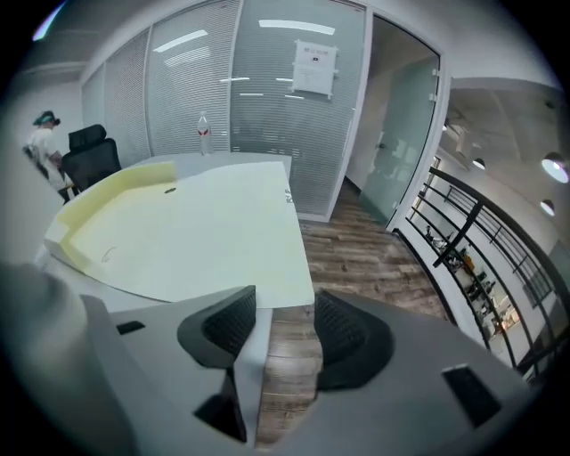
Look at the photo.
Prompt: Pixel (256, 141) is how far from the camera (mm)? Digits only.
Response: 1081

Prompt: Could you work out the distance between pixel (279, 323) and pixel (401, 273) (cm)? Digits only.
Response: 123.5

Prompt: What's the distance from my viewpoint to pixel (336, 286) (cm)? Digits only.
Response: 95.4

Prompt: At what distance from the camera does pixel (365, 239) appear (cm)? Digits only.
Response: 140.3

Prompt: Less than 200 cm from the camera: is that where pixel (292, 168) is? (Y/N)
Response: Y

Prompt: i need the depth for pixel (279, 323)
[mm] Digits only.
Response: 745

